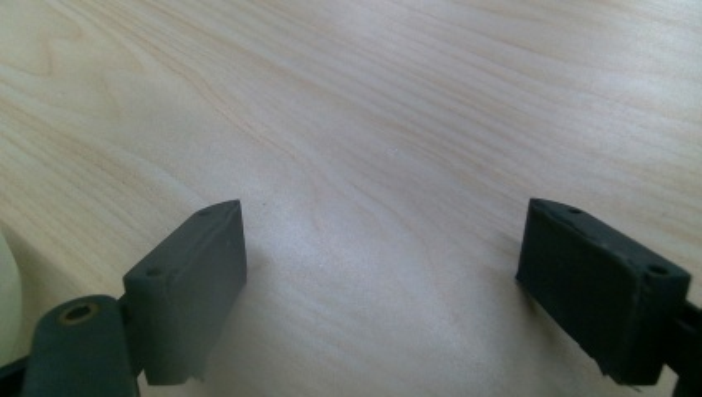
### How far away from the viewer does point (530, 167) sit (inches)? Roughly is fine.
about 5 in

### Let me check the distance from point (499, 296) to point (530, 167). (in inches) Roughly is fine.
about 2 in

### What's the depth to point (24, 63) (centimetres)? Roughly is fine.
about 15 cm

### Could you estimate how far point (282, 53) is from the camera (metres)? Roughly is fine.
about 0.15 m

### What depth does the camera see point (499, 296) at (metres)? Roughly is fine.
about 0.10 m

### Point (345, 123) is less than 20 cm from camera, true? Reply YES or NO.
YES

